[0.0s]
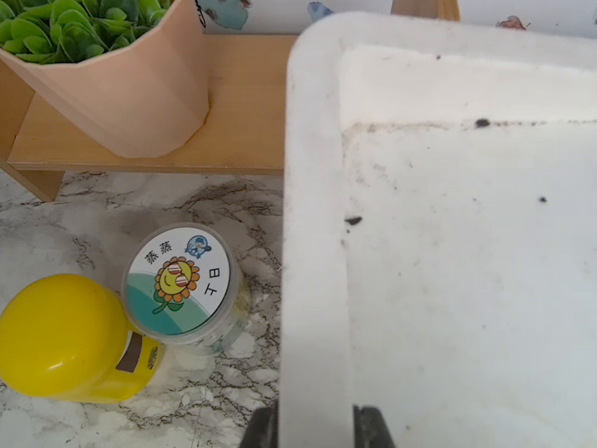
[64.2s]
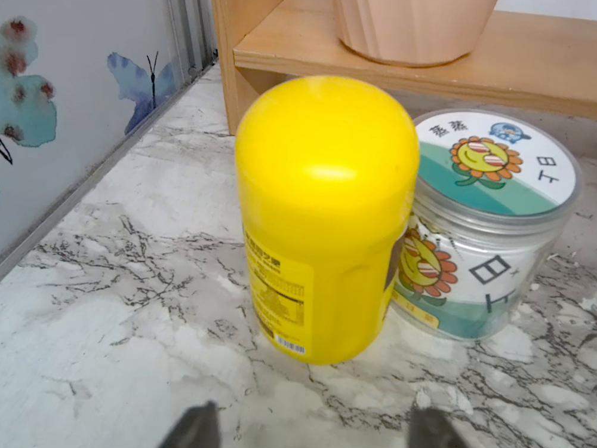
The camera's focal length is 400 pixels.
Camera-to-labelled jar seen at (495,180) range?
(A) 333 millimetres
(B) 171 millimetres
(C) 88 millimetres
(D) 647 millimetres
B
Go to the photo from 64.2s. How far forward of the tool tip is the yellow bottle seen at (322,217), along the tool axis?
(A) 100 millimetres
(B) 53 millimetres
B
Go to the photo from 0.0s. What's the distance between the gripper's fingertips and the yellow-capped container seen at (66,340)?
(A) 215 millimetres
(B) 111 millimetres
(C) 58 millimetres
A
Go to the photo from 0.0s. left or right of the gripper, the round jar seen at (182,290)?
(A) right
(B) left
B
